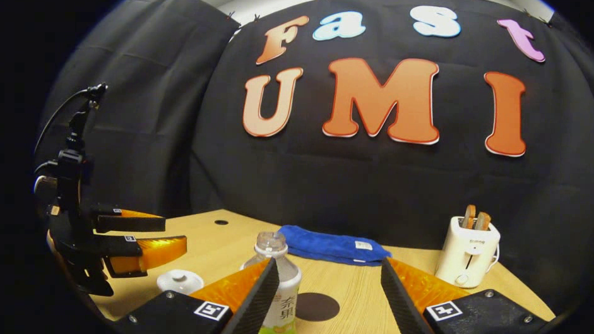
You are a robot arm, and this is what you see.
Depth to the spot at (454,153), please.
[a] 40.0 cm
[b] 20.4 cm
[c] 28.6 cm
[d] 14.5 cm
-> a
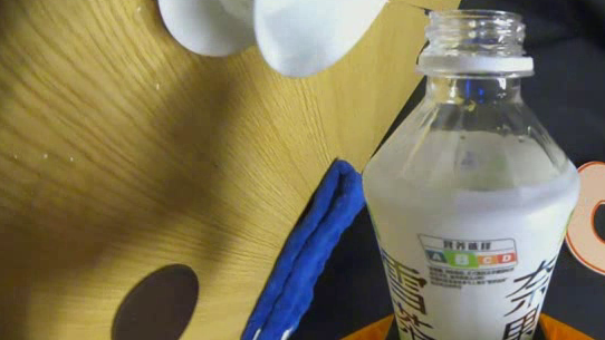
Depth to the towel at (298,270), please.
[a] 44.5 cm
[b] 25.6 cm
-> a
